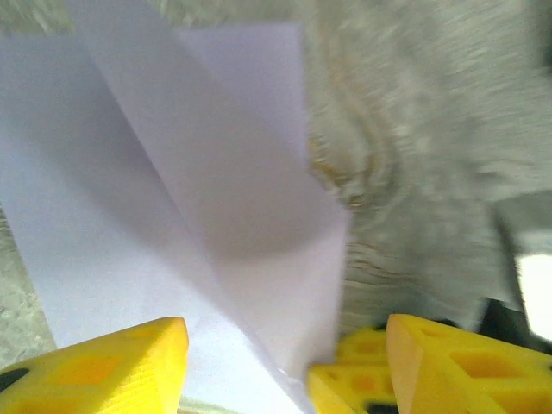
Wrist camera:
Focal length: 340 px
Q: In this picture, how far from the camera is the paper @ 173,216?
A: 115 mm
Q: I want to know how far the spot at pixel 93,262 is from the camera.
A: 109 mm
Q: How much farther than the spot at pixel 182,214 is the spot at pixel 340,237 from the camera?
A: 30 mm
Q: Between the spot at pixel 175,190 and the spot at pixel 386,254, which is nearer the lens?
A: the spot at pixel 175,190
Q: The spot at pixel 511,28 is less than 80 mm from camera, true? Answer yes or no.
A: no
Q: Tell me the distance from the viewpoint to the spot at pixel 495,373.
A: 69 mm
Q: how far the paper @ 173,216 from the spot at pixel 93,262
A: 29 mm
